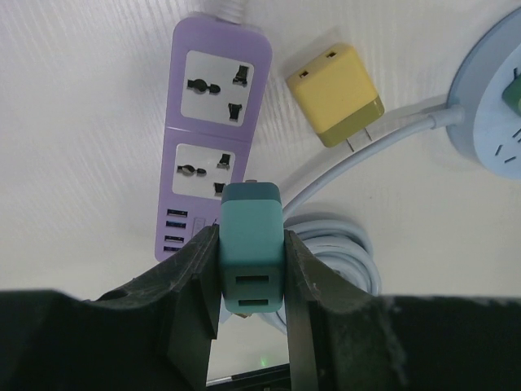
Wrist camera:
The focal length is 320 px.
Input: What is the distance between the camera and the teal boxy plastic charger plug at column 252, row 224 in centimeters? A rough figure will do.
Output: Roughly 13cm.
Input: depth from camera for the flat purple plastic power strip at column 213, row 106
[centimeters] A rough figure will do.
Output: About 17cm.
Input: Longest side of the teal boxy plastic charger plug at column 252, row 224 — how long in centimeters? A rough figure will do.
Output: Somewhere around 6cm.
